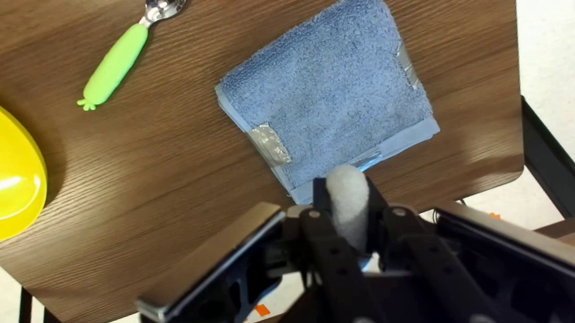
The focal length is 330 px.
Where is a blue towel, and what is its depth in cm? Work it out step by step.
Position in the image: (324, 98)
Edge pixels: (252, 140), (408, 57)
Size in pixels = √((408 − 252)² + (140 − 57)²) = 177 px
Actual size ≈ 16.7 cm
Depth = focal length × actual size ÷ size in pixels = 330 × 16.7 ÷ 177 = 31.1 cm
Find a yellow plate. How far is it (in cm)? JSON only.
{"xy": [23, 166], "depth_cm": 33.8}
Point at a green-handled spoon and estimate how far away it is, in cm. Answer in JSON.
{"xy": [114, 63], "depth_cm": 29.4}
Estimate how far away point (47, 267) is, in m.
0.42
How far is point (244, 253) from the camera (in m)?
0.11
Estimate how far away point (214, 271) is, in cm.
9.5
